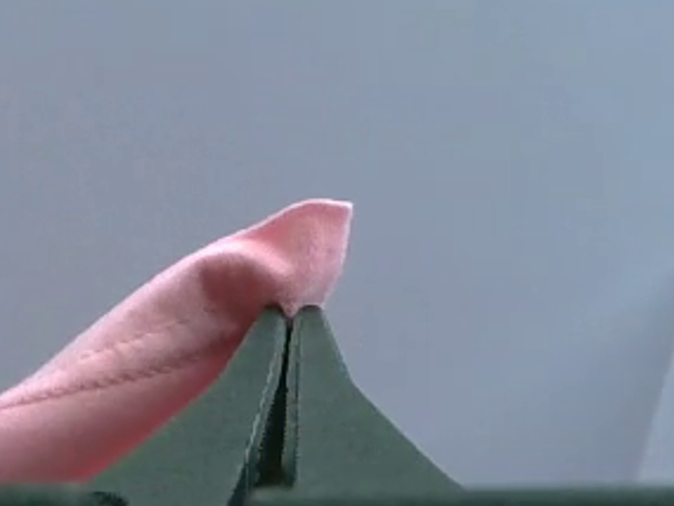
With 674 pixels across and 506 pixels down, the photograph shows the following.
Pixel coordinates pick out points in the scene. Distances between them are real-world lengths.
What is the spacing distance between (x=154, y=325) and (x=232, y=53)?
587mm

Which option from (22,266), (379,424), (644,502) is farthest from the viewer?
(22,266)

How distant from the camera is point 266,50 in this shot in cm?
71.0

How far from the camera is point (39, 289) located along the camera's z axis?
2.299 feet

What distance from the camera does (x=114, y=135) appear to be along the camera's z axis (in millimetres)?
703

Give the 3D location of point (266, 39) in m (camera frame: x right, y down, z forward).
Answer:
(-0.054, -0.164, 0.709)

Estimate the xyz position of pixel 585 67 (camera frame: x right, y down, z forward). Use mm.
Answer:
(194, -146, 728)

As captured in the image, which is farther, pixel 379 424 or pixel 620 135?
pixel 620 135

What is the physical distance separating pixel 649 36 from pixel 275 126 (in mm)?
303

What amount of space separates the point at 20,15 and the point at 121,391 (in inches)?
24.57

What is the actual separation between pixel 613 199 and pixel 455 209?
126mm

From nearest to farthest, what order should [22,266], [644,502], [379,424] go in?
[644,502] < [379,424] < [22,266]

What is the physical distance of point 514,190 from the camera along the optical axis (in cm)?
72.8

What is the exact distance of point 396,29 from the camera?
716 millimetres

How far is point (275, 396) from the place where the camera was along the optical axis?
11.0 cm

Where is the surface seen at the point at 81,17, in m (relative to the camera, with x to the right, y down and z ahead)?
(-0.194, -0.179, 0.699)

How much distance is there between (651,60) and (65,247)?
0.48 meters

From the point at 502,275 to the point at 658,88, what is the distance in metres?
0.19

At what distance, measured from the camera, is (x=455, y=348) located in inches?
28.70

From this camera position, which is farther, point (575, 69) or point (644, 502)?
point (575, 69)

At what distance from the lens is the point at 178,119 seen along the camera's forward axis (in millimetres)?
706

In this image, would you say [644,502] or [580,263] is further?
[580,263]

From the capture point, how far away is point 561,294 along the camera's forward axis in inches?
28.93
